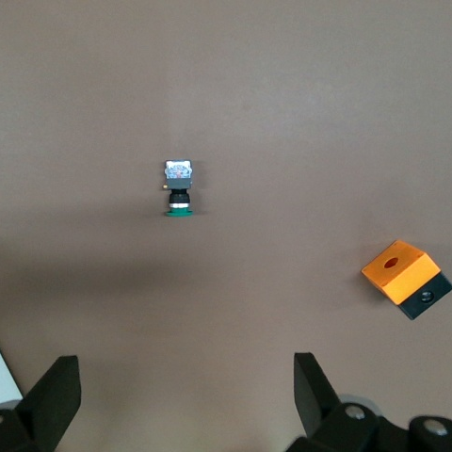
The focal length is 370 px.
In this picture, the green-capped button is positioned, with respect to the orange block near (407, 278), to the left.
The way the orange block near (407, 278) must go, vertically in the frame, to land at the green-capped button is up.
